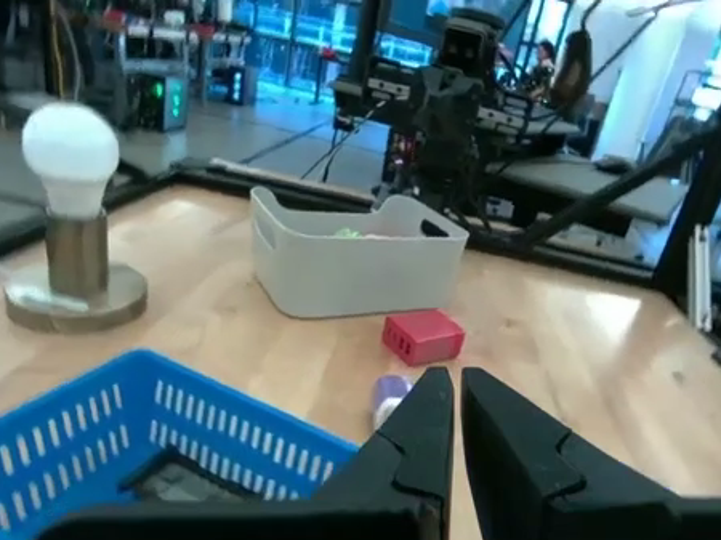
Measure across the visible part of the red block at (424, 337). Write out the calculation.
True size ≈ 7.5 cm
Edges: (384, 344), (463, 332)
Size in pixels = √((463 - 384)² + (344 - 332)²) = 80 px
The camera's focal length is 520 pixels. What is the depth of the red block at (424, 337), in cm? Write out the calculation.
Depth = focal length × true size / size in pixels = 520 × 7.5 / 80 = 48.8 cm
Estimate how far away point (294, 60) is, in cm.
410.2
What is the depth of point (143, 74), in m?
3.689
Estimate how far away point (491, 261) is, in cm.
80.6
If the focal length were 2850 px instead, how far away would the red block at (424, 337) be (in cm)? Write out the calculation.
Depth = focal length × true size / size in pixels = 2850 × 7.5 / 80 = 267.2 cm
